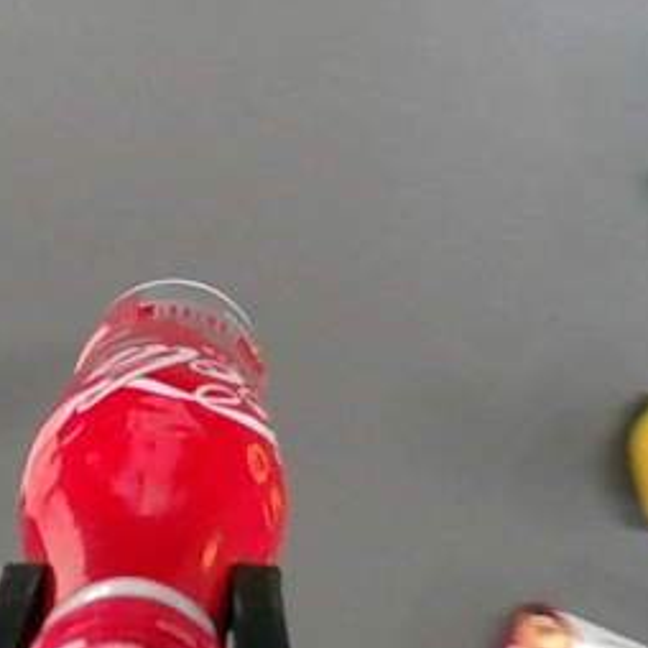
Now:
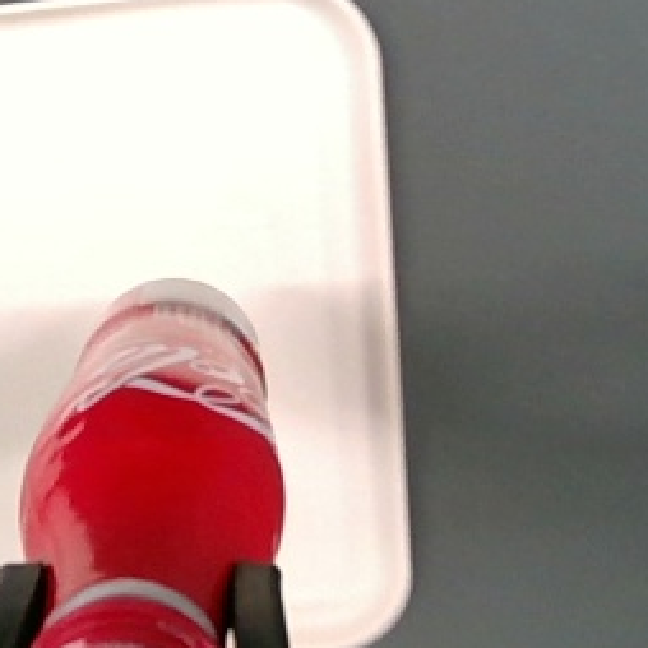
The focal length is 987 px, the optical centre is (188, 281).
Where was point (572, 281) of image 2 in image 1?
[22, 280]
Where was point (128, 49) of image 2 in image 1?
out of view
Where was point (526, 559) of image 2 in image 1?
out of view
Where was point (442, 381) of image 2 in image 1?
out of view
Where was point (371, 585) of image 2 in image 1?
out of view
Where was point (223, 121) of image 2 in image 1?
out of view
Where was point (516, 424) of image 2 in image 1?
out of view
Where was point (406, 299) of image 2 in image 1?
out of view
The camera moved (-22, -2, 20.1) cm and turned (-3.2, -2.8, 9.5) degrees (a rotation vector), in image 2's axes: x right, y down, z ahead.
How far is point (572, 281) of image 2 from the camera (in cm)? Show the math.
In image 1: (22, 280)
Lens distortion: small
Without the rotation = (22, 280) rotated by (3.2, 2.8, -9.5) degrees = (68, 249)
Shift in x = 68 - 572 = -504 px
Pixels from centre = 68 - 188 = -120 px
Depth = (focal length * move right - pixels from centre * move ahead) / shift = (987 * (-22) - (-120) * 20.1) / (-504) = (-21714 - (-2412)) / (-504) = -19302 / (-504) = 38.3 cm
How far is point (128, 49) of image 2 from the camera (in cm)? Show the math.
In image 1: out of view, so can't triangulate
Depth by eye: about 36.4 cm
